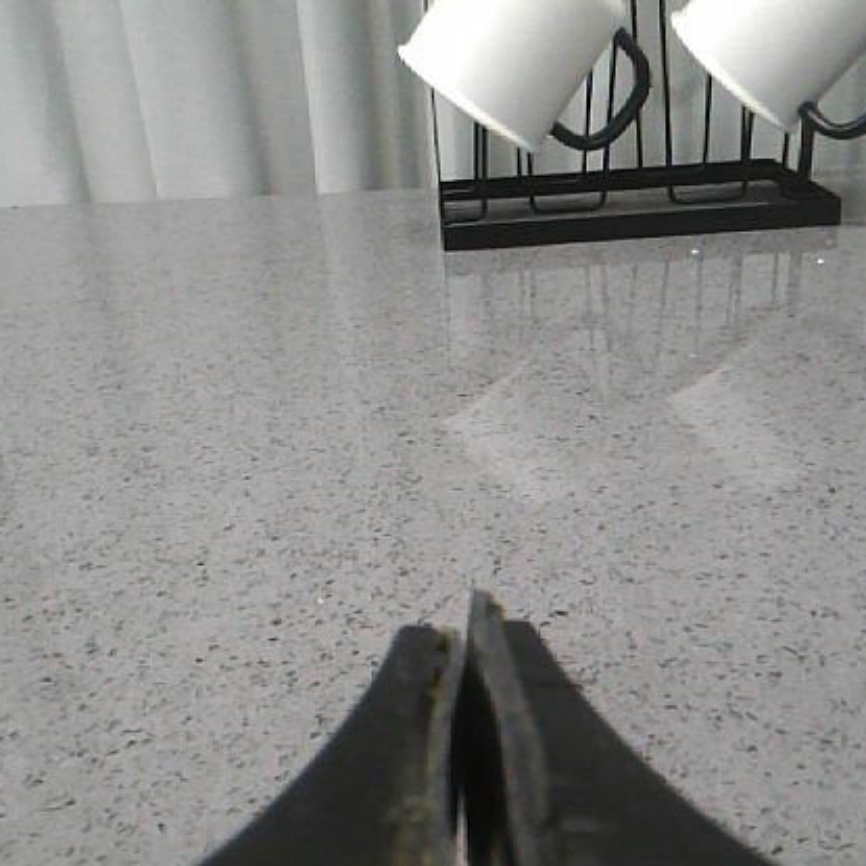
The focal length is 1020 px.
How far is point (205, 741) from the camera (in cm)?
22.3
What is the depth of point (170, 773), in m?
0.215
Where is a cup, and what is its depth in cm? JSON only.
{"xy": [510, 61], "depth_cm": 50.4}
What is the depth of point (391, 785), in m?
0.081
